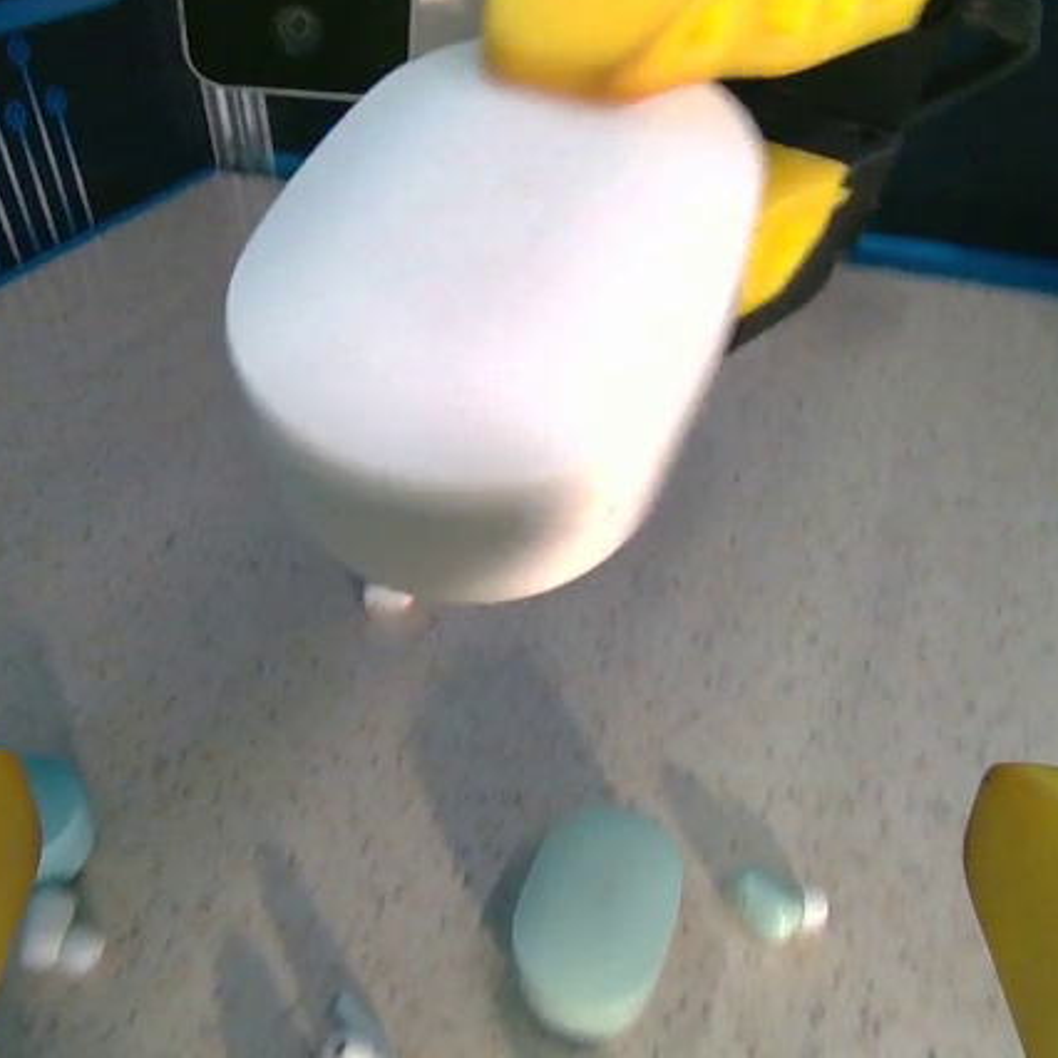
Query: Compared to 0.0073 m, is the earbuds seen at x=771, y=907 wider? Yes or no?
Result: yes
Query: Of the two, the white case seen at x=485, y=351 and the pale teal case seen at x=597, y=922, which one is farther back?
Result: the pale teal case
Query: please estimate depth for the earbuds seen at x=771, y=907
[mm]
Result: 267 mm
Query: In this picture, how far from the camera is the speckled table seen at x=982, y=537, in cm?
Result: 40.3 cm
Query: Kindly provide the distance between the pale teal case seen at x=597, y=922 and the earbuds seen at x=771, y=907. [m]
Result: 0.052 m
